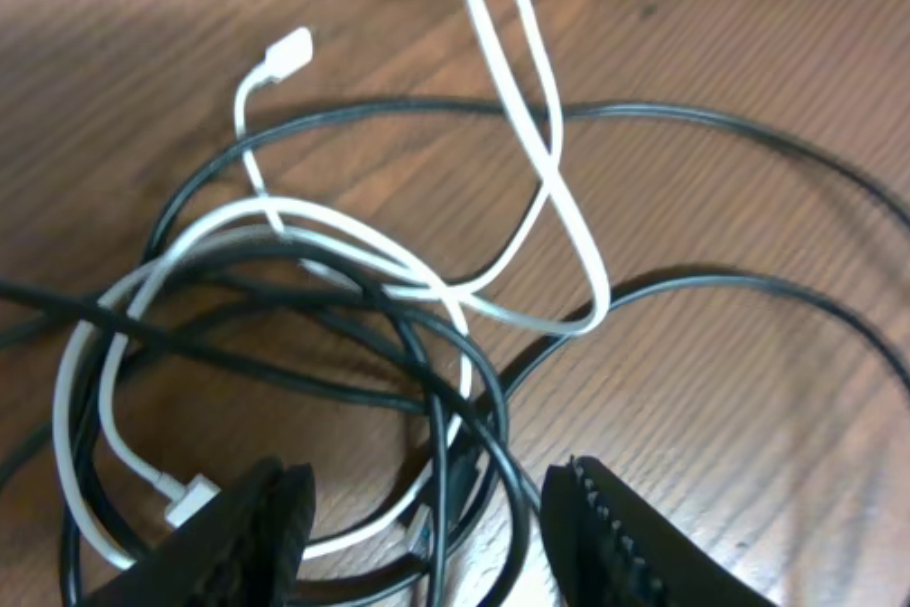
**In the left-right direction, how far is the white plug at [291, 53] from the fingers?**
left: 0.046 meters

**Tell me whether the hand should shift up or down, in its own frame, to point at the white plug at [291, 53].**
up

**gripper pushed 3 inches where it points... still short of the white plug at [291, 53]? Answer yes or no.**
yes

